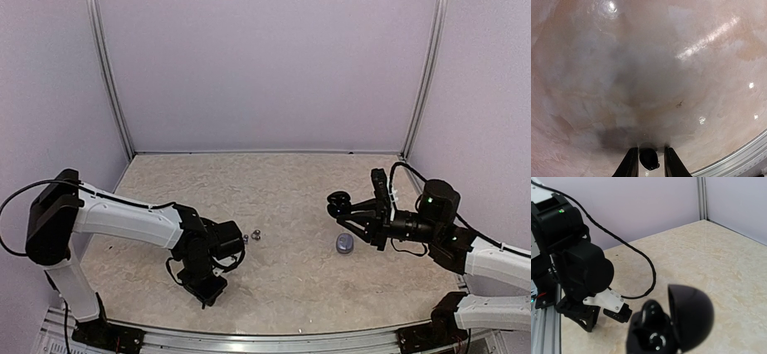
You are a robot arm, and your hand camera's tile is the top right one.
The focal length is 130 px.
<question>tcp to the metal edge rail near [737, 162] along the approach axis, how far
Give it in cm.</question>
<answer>1.1</answer>
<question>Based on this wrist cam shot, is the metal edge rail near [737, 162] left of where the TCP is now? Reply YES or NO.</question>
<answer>NO</answer>
